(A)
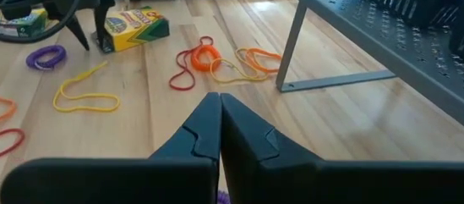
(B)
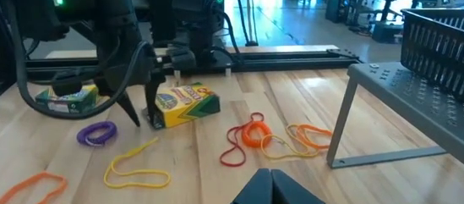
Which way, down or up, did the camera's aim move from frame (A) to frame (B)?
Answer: Up.
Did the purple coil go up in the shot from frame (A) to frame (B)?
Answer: No.
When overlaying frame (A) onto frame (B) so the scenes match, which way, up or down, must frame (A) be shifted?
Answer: Down.
